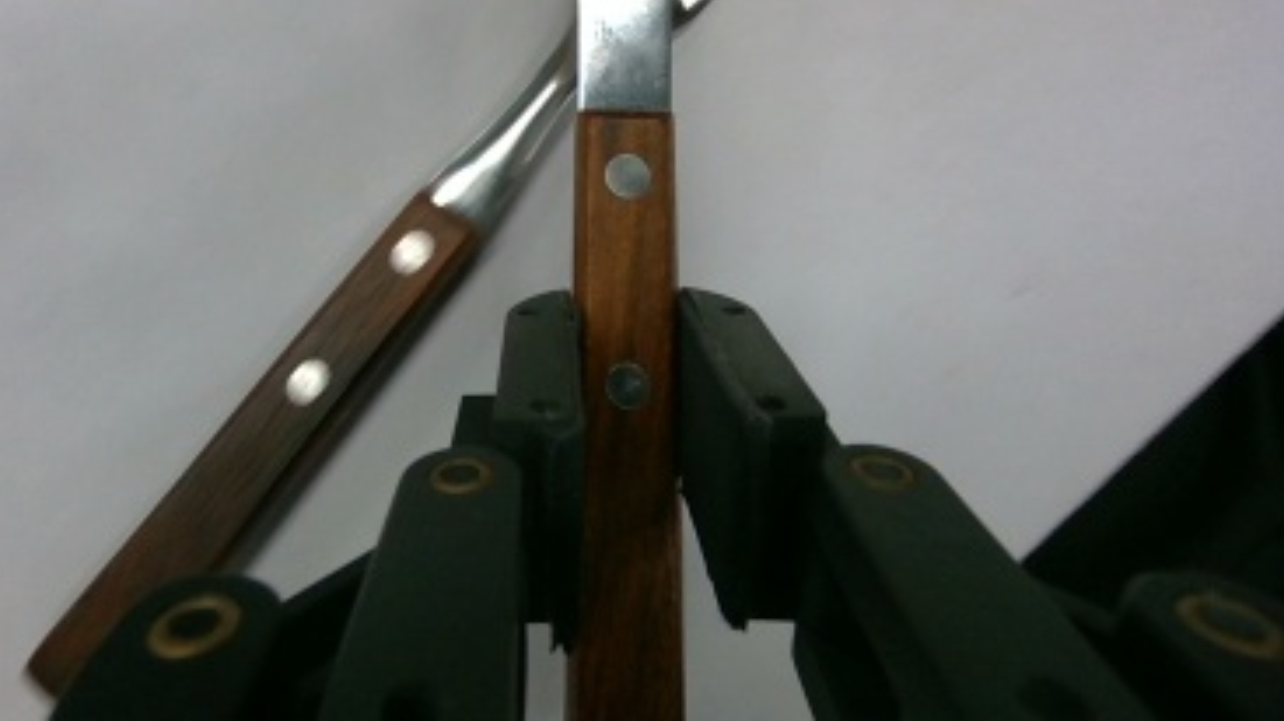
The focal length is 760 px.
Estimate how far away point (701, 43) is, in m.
0.143
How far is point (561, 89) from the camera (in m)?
0.139
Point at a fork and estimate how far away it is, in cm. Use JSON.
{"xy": [204, 526], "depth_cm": 12.0}
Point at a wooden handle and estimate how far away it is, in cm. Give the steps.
Location: (267, 449)
Opposite edges: (224, 427), (296, 488)
Size in the image = sqrt((296 - 224)**2 + (488 - 427)**2) = 94 px
Actual size ~ 1.5 cm
Distance from the camera = focal length * actual size / size in the image = 760 * 1.5 / 94 = 12.1 cm
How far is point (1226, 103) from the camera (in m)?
0.148
